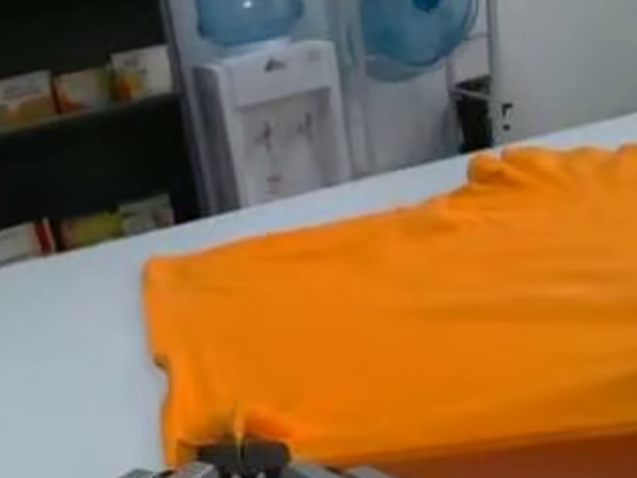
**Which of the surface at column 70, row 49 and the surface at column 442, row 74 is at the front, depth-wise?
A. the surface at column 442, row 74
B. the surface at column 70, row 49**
B. the surface at column 70, row 49

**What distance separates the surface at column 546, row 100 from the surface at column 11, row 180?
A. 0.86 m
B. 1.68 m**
B. 1.68 m

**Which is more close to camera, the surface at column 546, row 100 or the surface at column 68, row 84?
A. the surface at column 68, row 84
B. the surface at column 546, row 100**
A. the surface at column 68, row 84

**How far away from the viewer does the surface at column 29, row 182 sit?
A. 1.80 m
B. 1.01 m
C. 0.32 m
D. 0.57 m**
A. 1.80 m

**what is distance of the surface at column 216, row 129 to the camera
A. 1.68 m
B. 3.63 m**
A. 1.68 m

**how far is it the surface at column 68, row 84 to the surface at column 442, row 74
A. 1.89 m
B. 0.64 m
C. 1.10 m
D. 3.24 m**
C. 1.10 m

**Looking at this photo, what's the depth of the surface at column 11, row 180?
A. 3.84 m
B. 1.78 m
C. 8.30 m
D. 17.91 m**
B. 1.78 m

